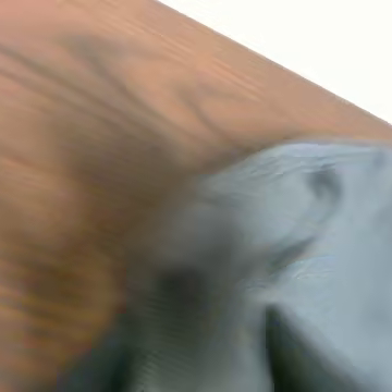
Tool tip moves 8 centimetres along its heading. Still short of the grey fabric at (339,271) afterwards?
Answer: Yes.
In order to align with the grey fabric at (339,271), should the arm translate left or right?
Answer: Right.
